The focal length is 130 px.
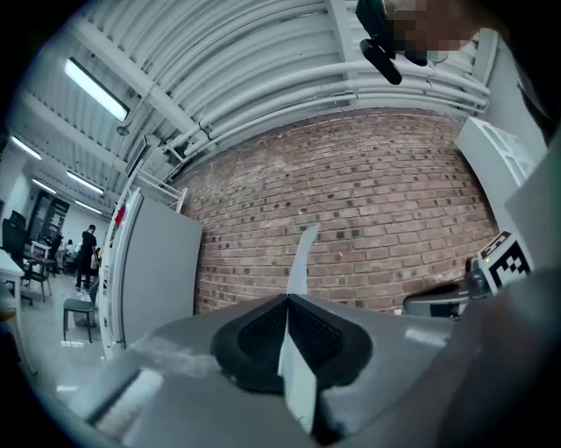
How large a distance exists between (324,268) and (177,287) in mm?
907

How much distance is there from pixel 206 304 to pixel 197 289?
0.15 metres

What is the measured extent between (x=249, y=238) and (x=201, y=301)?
0.62 metres

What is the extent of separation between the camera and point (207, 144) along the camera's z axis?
1.23 meters

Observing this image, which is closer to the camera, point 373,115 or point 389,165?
point 389,165

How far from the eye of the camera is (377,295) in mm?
493

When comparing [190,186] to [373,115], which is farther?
[190,186]

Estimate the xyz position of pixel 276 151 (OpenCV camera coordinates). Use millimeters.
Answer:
(-55, -629, 1019)

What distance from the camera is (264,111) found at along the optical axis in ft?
3.13

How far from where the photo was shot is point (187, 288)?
741 millimetres

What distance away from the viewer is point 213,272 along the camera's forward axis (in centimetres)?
85.7

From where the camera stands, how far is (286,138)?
3.402ft

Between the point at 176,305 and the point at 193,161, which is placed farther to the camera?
the point at 193,161

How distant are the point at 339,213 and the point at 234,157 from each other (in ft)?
3.80

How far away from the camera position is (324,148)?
856 mm

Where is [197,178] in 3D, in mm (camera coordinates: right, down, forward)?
(-1042, -599, 1403)

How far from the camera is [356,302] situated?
0.52m

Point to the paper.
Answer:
(299, 262)
